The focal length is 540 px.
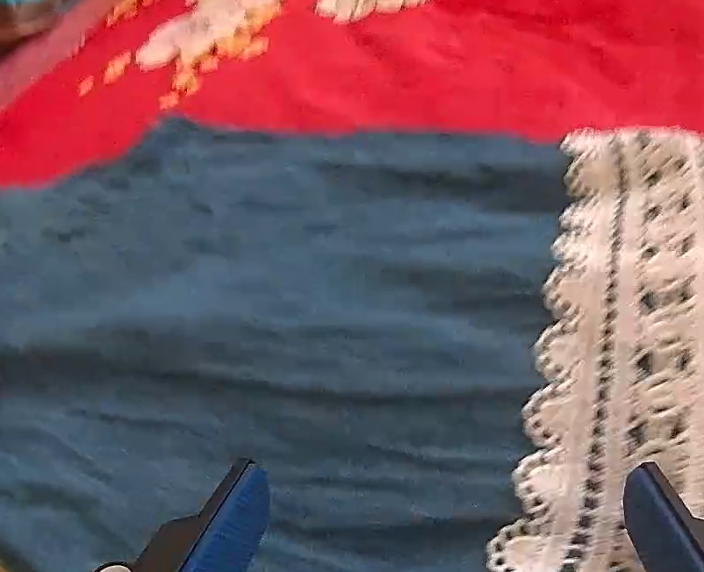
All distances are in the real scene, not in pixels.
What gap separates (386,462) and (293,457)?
2.6 cm

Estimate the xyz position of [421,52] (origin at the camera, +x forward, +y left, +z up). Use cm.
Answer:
(32.0, -4.0, 15.0)

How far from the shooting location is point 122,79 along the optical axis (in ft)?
1.461

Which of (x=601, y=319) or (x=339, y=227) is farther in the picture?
(x=339, y=227)

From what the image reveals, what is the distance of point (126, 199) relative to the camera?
0.264m

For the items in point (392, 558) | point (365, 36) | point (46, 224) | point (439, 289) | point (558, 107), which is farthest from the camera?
point (365, 36)

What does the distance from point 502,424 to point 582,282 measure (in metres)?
0.049

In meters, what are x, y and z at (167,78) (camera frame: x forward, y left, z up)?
(0.403, 0.156, 0.170)

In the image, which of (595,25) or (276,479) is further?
(595,25)

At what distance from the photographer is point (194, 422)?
0.514 feet

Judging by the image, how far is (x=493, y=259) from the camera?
0.542 ft

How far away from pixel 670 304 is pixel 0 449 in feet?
0.807

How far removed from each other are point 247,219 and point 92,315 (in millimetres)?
76

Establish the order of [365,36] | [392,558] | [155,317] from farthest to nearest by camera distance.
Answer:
[365,36] > [155,317] > [392,558]

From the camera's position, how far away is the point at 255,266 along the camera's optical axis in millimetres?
197

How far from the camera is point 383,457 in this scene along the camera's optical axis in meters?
0.136

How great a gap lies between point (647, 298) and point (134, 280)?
197 mm

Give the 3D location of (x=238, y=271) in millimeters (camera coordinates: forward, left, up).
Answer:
(198, 42, 6)

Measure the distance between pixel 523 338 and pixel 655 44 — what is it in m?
0.244

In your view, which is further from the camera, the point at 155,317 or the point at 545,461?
the point at 155,317

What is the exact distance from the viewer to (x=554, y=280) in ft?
0.497

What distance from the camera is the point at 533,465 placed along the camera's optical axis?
12.3cm

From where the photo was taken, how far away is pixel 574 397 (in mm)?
130
